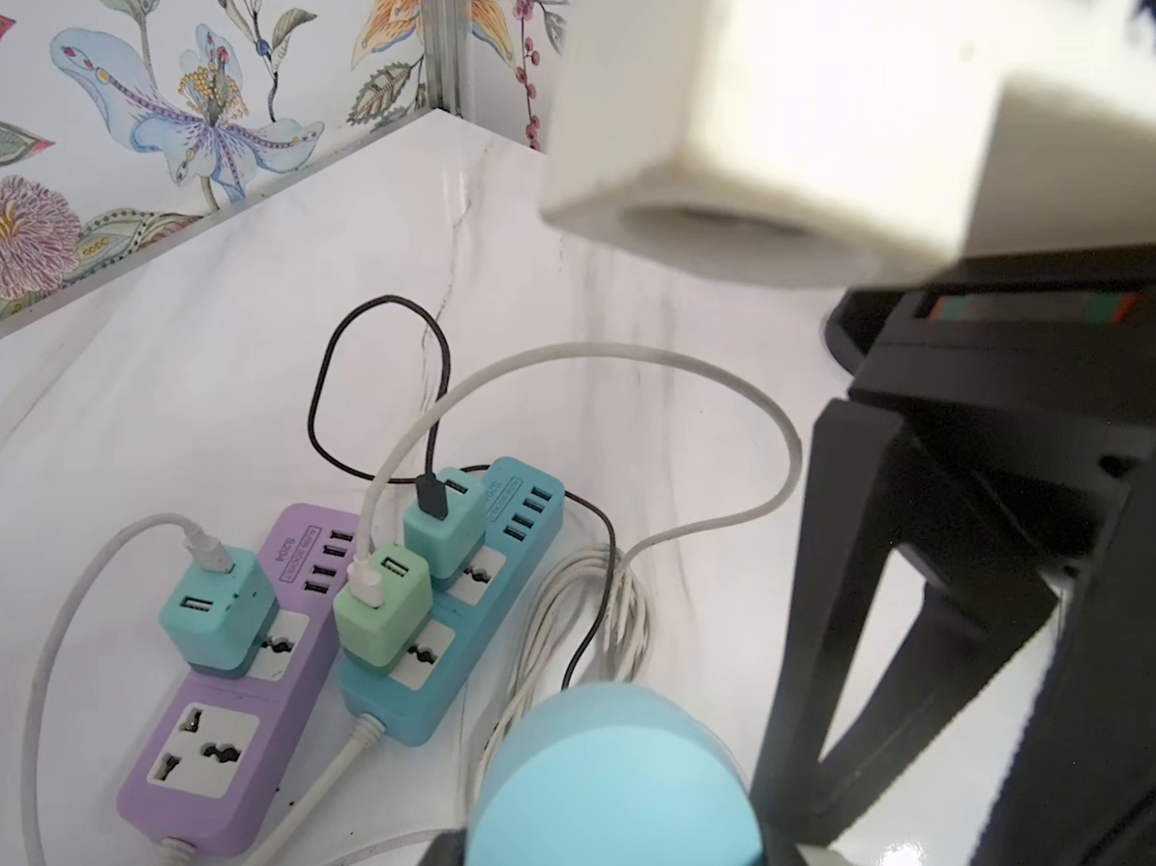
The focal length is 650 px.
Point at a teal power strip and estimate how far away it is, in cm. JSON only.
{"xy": [408, 697], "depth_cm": 30.5}
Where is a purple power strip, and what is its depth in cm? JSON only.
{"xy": [215, 757], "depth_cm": 27.9}
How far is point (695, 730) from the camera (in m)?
0.08
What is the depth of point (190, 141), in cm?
54.7
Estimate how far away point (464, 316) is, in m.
0.52
